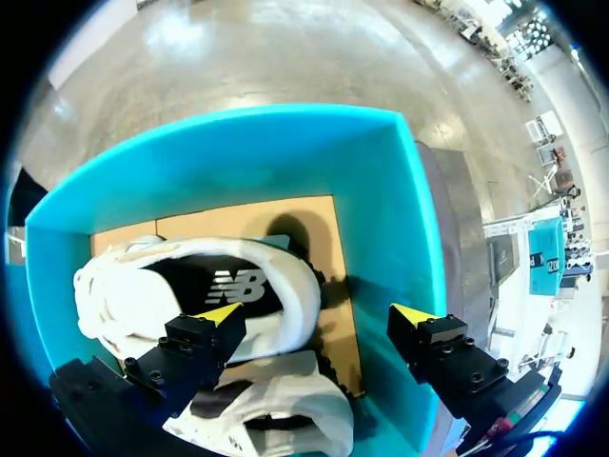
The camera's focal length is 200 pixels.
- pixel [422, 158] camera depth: 27.9 cm
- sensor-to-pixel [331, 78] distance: 122.7 cm
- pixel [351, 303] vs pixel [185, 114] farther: pixel [185, 114]
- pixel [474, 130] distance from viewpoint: 165.0 cm
